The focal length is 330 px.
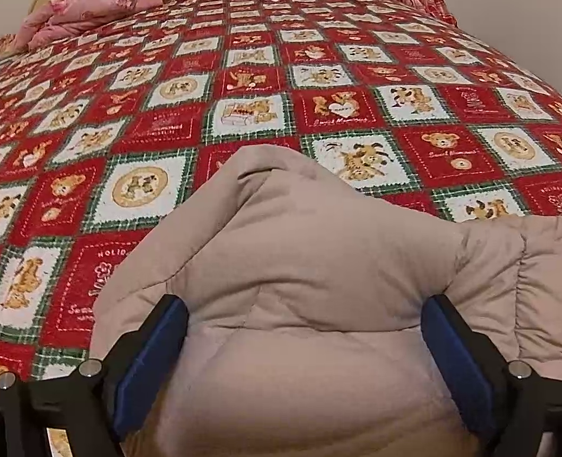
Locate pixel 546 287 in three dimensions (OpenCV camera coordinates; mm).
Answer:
(111, 27, 107)

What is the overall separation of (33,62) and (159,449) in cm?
108.4

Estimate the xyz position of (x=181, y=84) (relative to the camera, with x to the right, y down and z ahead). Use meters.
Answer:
(-0.132, -0.185, 0.396)

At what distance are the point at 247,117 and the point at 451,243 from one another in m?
0.258

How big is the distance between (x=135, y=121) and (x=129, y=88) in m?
0.125

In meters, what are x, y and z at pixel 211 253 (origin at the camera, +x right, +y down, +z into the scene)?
(-0.026, 0.009, 0.121)

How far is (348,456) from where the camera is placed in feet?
0.276

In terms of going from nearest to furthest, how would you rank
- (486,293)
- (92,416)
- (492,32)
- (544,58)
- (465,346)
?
(92,416) → (465,346) → (486,293) → (544,58) → (492,32)

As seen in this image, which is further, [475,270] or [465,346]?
[475,270]

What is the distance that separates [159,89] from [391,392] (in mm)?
429

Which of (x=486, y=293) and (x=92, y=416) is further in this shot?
(x=486, y=293)

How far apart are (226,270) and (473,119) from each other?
346 mm

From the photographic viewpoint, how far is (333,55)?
1.513 feet

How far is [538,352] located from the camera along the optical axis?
0.312ft

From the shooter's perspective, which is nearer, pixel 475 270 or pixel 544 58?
pixel 475 270

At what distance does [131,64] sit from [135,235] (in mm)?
429

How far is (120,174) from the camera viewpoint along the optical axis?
0.895 feet

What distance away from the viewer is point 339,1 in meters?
0.824

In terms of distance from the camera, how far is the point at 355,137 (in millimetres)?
298

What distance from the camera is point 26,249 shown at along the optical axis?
21.7 centimetres

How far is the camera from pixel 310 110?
33.0 centimetres

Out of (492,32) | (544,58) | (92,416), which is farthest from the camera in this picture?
(492,32)

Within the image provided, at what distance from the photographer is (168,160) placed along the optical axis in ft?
0.923
